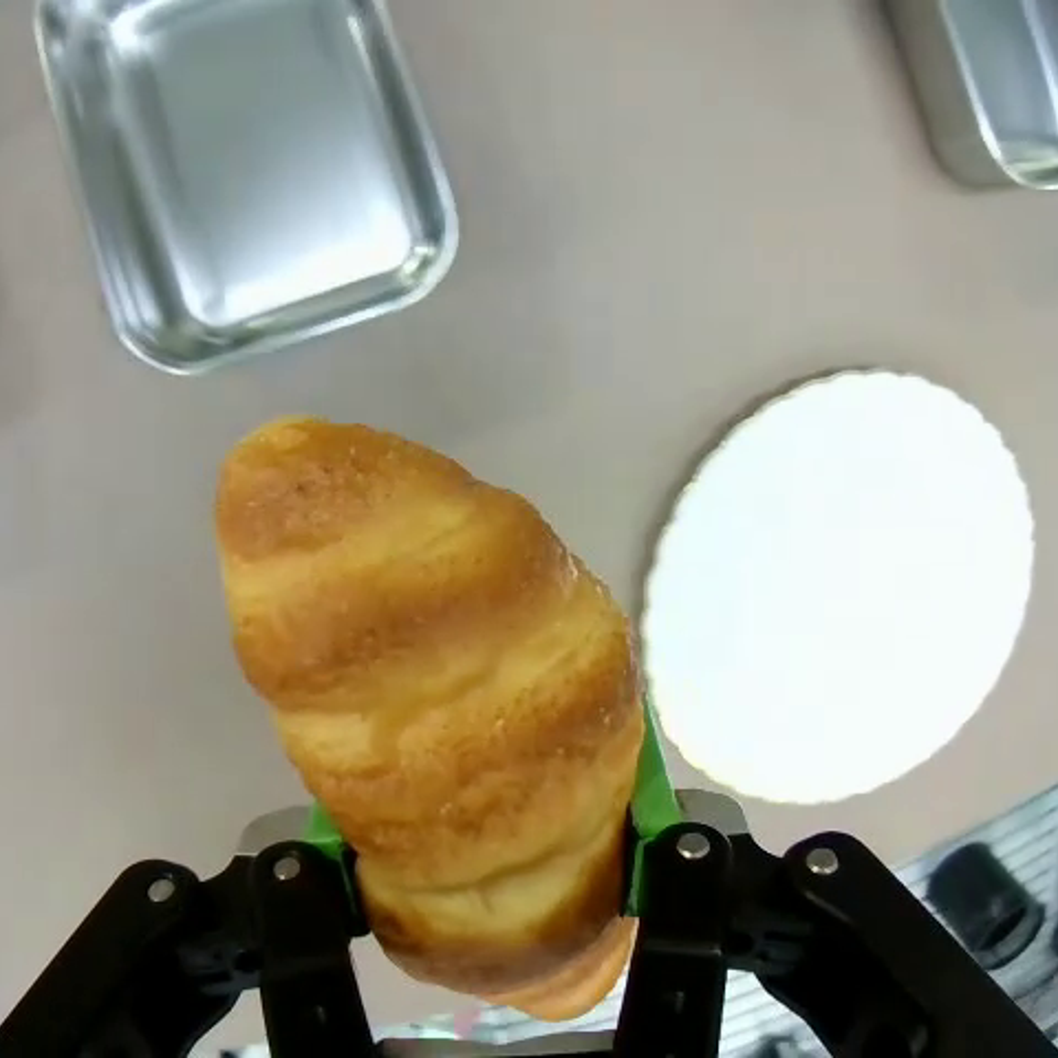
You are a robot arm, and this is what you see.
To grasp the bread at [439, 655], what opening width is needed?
roughly 5.1 cm

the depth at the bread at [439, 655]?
roughly 10.1 cm

